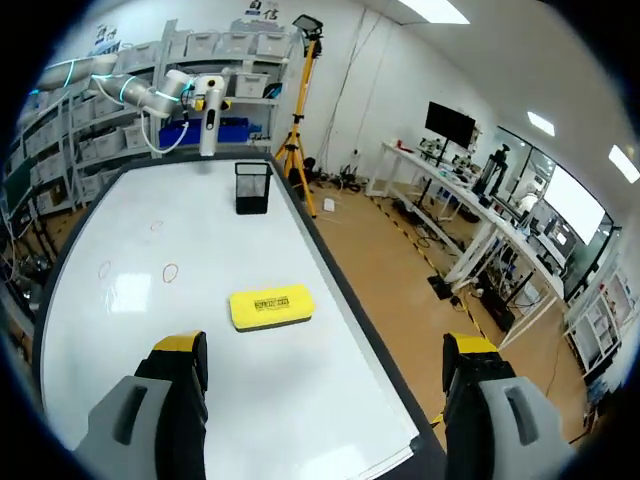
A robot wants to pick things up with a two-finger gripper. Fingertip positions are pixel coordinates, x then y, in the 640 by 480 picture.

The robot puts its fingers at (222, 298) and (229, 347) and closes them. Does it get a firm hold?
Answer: No

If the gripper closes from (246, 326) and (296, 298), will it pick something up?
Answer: No

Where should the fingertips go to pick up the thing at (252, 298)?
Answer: [[266, 288], [281, 339]]

